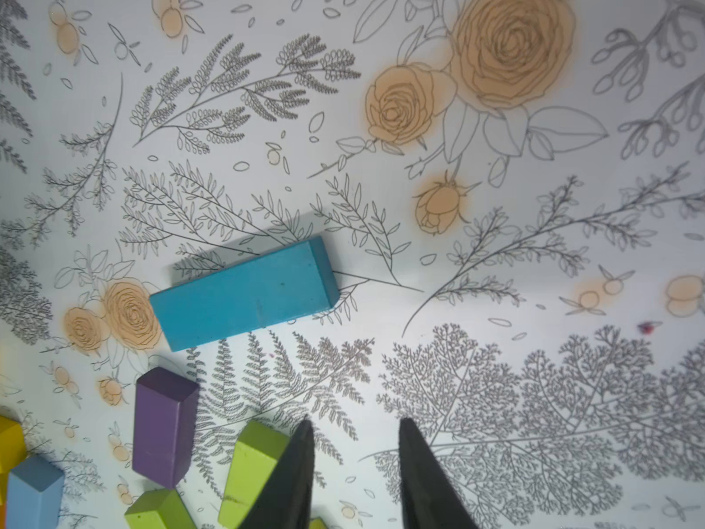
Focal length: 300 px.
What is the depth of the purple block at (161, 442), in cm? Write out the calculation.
Physical size ≈ 6.5 cm
Edge pixels: (157, 483), (169, 371)
Apparent size = √((169 - 157)² + (483 - 371)²) = 113 px
Depth = focal length × physical size / apparent size = 300 × 6.5 / 113 = 17.3 cm
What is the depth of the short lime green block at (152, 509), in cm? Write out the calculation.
Physical size ≈ 3.5 cm
Edge pixels: (128, 509), (185, 509)
Apparent size = 185 - 128 = 57 px
Depth = focal length × physical size / apparent size = 300 × 3.5 / 57 = 18.4 cm
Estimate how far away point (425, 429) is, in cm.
14.4
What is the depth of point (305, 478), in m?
0.077
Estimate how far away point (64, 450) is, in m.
0.211
